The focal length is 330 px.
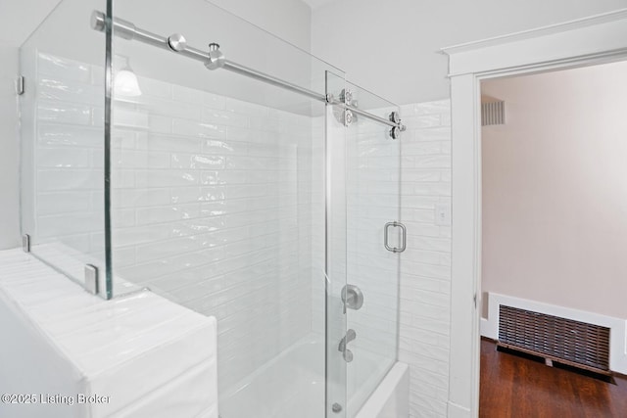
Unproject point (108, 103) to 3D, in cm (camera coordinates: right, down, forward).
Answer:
(-44, -23, 70)

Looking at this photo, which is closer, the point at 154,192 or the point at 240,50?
the point at 154,192

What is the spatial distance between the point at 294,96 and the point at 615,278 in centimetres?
290

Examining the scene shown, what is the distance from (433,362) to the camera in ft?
6.21

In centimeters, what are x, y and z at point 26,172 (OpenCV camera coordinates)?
(-91, -12, 104)

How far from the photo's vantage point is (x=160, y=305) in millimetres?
638

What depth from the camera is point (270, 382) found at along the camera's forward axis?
67.7 inches

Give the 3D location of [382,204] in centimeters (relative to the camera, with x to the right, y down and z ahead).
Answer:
(40, -3, 189)

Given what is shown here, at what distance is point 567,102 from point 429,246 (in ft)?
7.02

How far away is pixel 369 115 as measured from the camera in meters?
1.73

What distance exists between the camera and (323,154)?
1.58 meters

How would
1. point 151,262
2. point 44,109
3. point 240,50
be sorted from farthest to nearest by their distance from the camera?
1. point 240,50
2. point 151,262
3. point 44,109

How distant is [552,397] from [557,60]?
87.6 inches

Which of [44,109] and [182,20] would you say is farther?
[182,20]

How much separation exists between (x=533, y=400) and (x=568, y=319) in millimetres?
921

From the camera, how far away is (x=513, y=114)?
3.13 metres

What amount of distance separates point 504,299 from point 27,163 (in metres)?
3.57

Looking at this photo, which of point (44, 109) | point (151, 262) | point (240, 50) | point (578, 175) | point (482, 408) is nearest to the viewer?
point (44, 109)

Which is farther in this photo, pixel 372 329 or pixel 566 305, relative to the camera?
pixel 566 305

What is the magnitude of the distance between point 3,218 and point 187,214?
1.88 ft

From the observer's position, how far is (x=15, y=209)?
1.06 meters

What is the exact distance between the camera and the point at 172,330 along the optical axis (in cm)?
54

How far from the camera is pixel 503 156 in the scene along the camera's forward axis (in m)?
3.20
